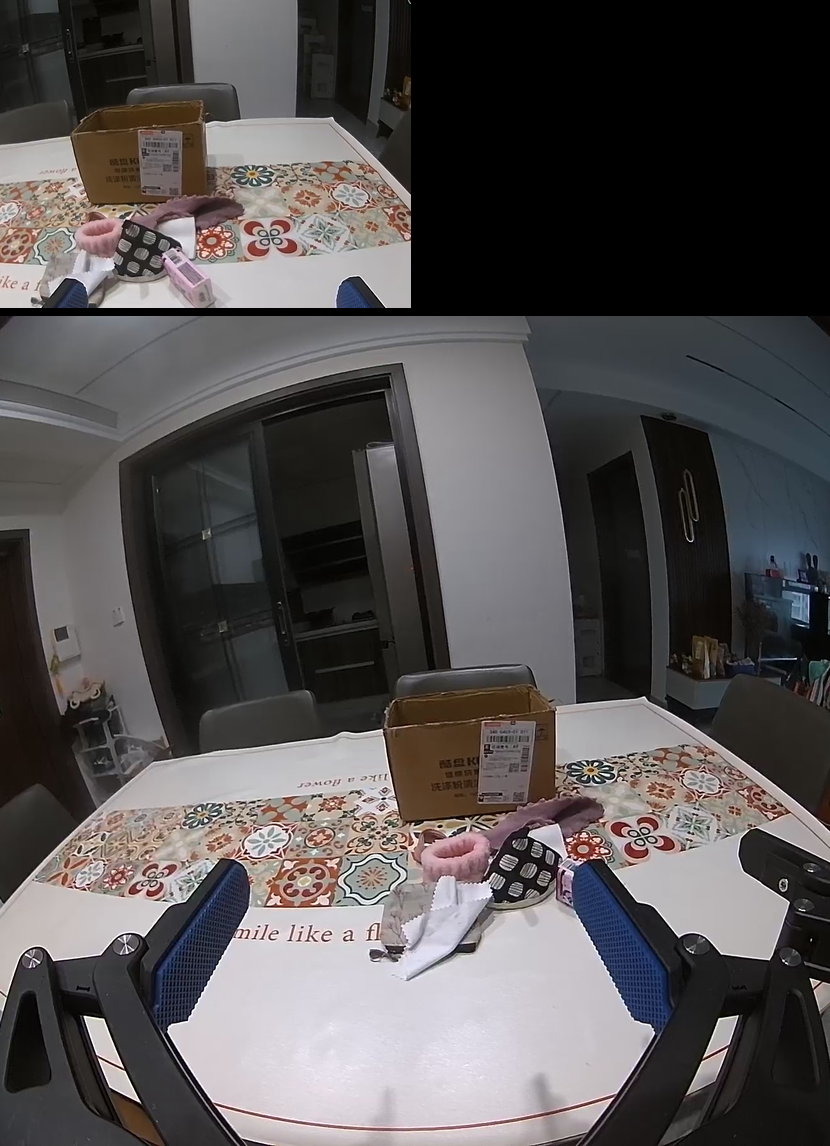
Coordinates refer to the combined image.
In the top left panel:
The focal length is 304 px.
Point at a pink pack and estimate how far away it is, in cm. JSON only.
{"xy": [187, 280], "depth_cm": 33.3}
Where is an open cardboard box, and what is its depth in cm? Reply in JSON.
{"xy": [142, 157], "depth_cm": 50.0}
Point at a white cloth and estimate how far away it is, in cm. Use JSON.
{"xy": [91, 273], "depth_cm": 36.6}
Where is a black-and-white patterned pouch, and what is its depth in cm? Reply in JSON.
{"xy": [142, 249], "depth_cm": 38.0}
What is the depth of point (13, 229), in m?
0.50
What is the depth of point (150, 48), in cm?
173.5
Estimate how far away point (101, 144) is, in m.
0.49
